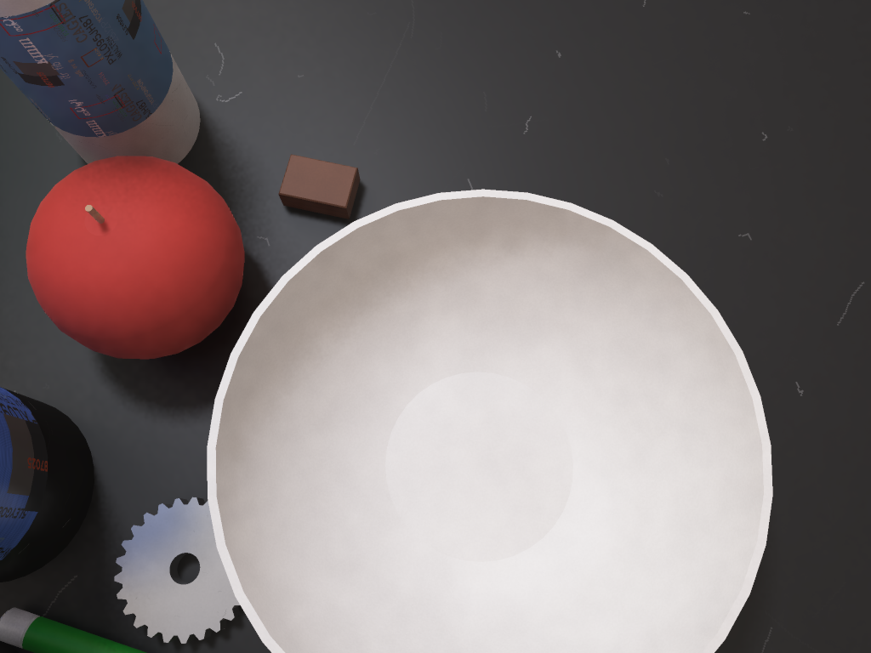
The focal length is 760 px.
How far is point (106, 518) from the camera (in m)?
0.314
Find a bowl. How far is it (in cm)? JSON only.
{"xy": [488, 441], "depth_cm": 31.9}
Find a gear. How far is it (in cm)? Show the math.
Position in the image: (161, 578)
Endpoints: (151, 512), (190, 640)
Apparent span = √((190 - 151)² + (640 - 512)²) = 134 px
Real span ≈ 5.2 cm
Distance = focal length × real span / apparent span = 760 × 5.2 / 134 = 29.5 cm
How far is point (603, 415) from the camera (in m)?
0.318
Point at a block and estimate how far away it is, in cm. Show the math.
Position in the image: (320, 186)
Endpoints: (283, 178), (355, 194)
Apparent span = √((355 - 283)² + (194 - 178)²) = 74 px
Real span ≈ 3.4 cm
Distance = focal length × real span / apparent span = 760 × 3.4 / 74 = 34.9 cm
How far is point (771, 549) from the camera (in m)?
0.311
